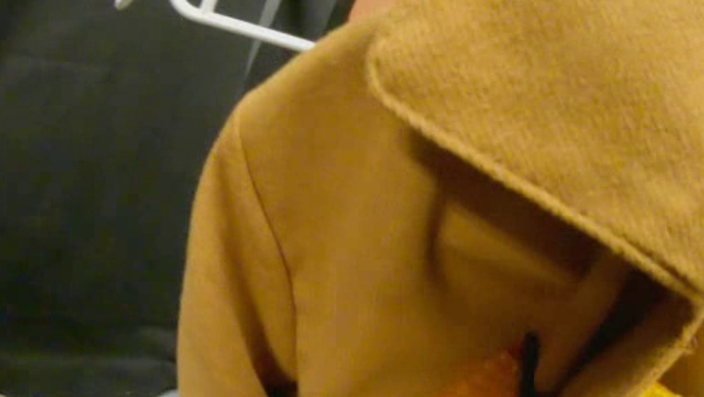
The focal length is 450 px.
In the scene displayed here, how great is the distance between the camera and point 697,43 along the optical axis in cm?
4.9

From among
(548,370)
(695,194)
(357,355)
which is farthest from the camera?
(357,355)

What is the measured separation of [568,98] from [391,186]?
6.0 cm

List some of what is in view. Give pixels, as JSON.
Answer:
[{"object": "brown coat", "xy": [446, 221]}]

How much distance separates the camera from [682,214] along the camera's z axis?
0.049m

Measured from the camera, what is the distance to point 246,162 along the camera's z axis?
0.433 ft

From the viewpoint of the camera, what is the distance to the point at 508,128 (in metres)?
0.062

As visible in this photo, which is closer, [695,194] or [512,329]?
[695,194]

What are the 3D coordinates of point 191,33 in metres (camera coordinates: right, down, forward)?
(-0.326, -0.303, 0.712)

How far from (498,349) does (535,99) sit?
9.3 centimetres

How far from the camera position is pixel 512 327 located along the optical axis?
0.381 ft

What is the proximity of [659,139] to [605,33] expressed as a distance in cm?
2.1

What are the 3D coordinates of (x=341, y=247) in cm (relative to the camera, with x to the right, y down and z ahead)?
(-0.4, 1.6, 12.6)

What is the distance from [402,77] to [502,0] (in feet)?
0.073

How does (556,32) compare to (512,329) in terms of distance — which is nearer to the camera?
(556,32)

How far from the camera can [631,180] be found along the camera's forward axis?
0.053m

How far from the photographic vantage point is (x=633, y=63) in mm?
52

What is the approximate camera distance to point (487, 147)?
6.2 cm
